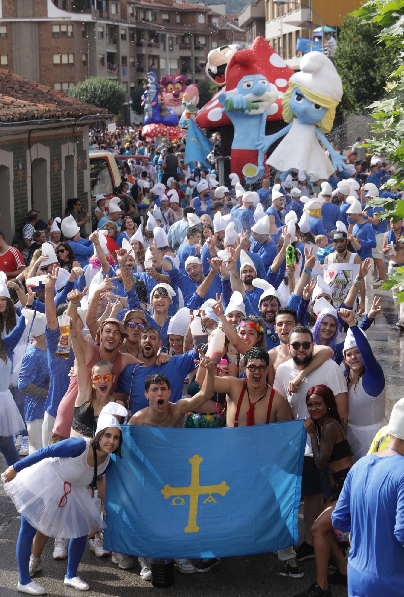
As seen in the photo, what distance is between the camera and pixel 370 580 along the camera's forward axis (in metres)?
4.20

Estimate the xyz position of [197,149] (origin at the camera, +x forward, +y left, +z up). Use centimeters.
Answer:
(2608, 14, 470)

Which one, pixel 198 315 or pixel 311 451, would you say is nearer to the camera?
pixel 311 451

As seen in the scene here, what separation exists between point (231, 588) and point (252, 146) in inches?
678

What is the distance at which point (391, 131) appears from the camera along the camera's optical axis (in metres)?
6.06

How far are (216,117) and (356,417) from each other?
18844 millimetres

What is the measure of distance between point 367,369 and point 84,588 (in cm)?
240

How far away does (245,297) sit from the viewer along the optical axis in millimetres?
8195

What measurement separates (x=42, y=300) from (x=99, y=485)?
3285 millimetres

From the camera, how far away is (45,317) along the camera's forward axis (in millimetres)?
7137

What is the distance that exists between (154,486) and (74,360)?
4.98ft

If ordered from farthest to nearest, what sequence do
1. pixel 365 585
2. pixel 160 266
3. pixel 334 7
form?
pixel 334 7 → pixel 160 266 → pixel 365 585

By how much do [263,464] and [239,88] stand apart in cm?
1754

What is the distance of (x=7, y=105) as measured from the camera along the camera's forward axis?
15539 mm

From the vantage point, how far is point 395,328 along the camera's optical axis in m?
13.1

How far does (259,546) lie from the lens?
5539 mm

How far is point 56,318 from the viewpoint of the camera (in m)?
6.86

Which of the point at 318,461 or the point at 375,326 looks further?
the point at 375,326

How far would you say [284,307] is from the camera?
29.7 ft

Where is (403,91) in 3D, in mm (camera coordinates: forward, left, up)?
(5984, -1453, 1493)

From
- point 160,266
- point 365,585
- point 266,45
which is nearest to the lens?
point 365,585

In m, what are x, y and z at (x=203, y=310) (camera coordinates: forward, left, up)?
(7.30, -0.02, -0.11)
